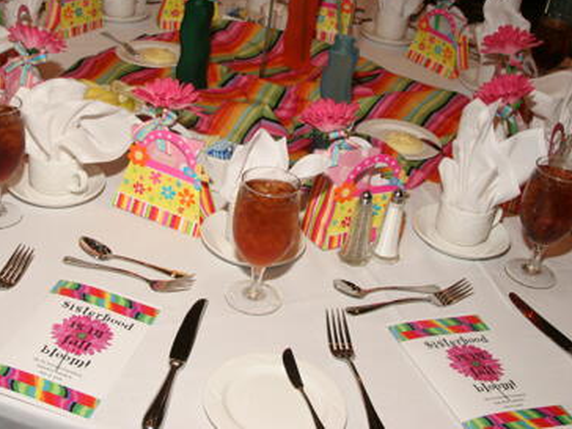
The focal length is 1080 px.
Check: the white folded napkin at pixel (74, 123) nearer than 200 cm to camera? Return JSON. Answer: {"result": true}
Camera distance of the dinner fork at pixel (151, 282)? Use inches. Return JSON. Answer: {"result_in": 53.3}
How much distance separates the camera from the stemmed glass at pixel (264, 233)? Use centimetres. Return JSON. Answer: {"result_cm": 126.0}
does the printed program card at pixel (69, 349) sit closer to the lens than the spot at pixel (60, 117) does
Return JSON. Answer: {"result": true}
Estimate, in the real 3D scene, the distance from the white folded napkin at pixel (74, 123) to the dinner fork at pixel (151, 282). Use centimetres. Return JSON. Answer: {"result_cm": 24.9}
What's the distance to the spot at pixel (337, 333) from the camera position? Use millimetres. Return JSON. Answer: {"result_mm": 1304}
